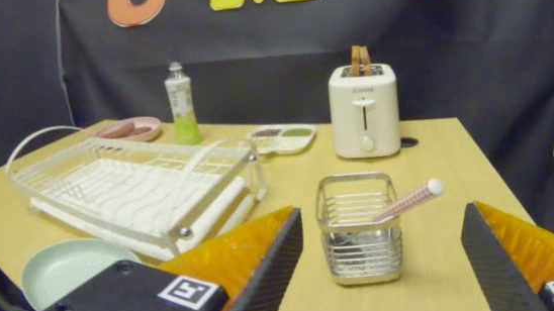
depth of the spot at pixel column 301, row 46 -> ~79.2 centimeters
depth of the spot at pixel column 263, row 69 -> ~84.5 centimeters
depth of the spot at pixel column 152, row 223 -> ~39.8 centimeters
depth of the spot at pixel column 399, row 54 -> ~73.5 centimeters
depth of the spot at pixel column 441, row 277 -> ~26.8 centimeters
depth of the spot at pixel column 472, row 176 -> ~42.8 centimeters
